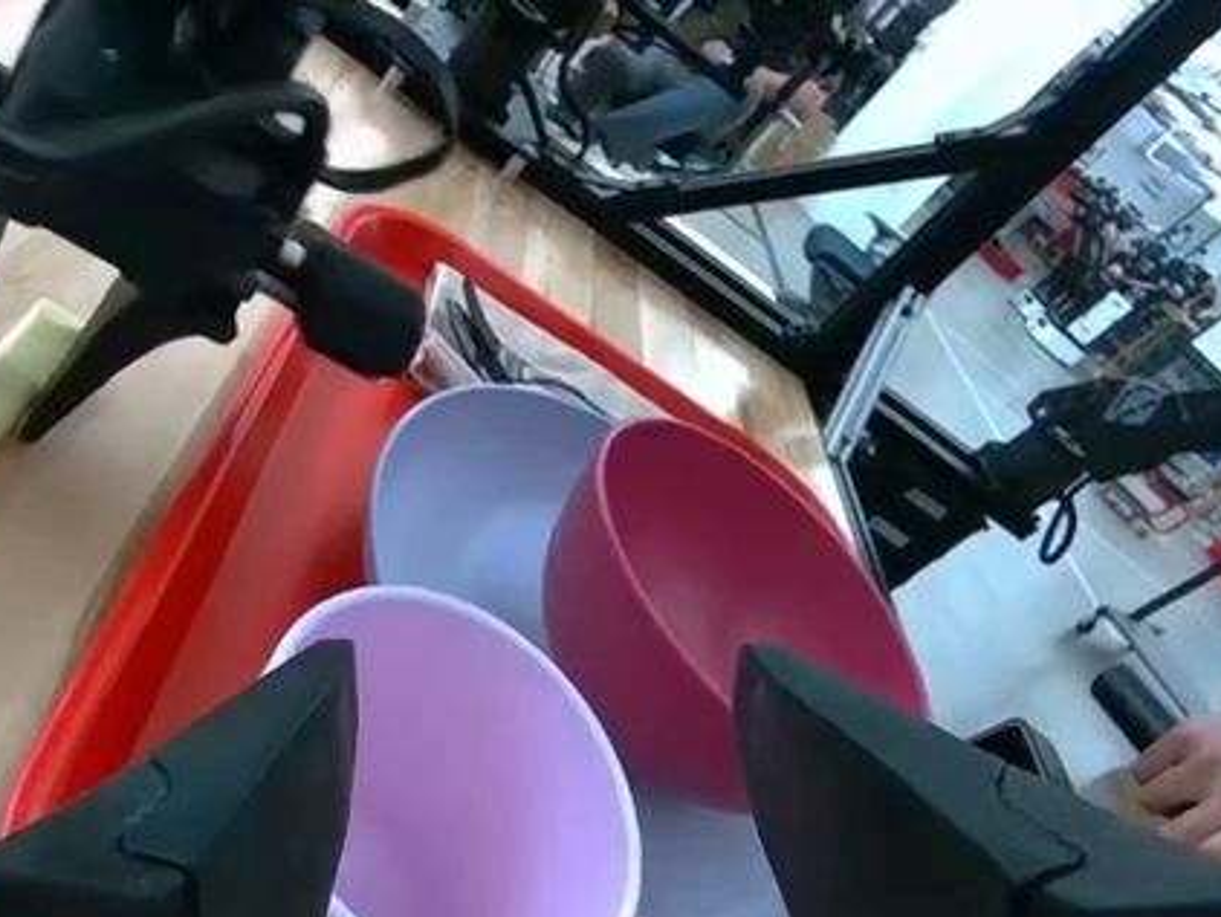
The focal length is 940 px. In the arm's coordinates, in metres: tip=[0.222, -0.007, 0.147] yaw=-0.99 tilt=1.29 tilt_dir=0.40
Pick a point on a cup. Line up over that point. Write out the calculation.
Cup: at (470, 782)
Where the gripper would land: below the picture
Error right in the picture ≈ 0.048 m
Error up in the picture ≈ 0.066 m
Picture right, in the arm's axes = (cos(yaw), sin(yaw)) = (cos(-0.99), sin(-0.99)) = (0.549, -0.836)
Picture up, in the arm's axes = (-sin(yaw), cos(yaw)) = (0.836, 0.549)
Move = error right × picture right + error up × picture up = 0.048 × (0.549, -0.836) + 0.066 × (0.836, 0.549) = (0.082, -0.004) m
New position = tip + move = (0.222, -0.007) + (0.082, -0.004) = (0.304, -0.011) m
Length of the move = √(0.082² + (-0.004)²) = 0.082 m
Lined up already (within 0.02 m)? 0.082 ≥ 0.02, so no
